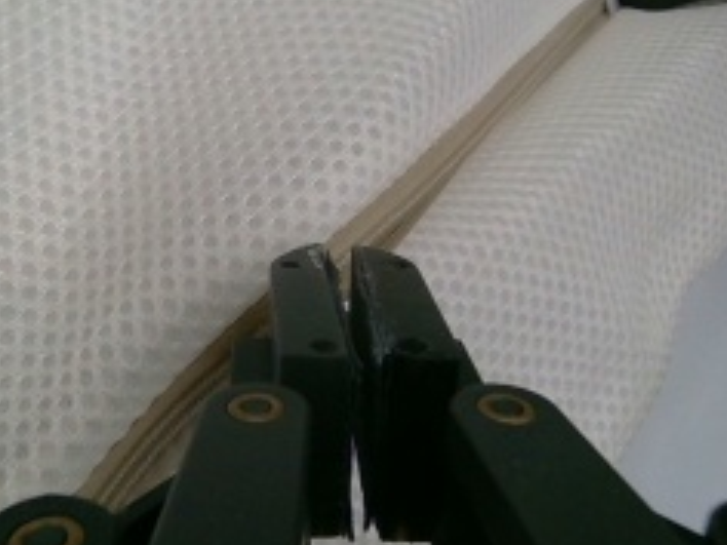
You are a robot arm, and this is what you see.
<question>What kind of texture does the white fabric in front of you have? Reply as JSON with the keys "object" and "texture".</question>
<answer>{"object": "white fabric", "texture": "mesh with small round holes"}</answer>
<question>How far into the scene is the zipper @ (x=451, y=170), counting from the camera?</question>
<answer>17.5 cm</answer>
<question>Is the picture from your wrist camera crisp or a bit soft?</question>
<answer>The picture is a bit soft and grainy rather than crisp.</answer>
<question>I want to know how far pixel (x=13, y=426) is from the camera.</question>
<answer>9.4 cm</answer>
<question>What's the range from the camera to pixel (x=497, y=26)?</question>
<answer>19.5 cm</answer>
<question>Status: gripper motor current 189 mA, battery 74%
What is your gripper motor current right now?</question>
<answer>189 mA</answer>
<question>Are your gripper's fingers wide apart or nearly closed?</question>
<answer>My gripper's fingers are nearly closed, with only a narrow gap between them.</answer>
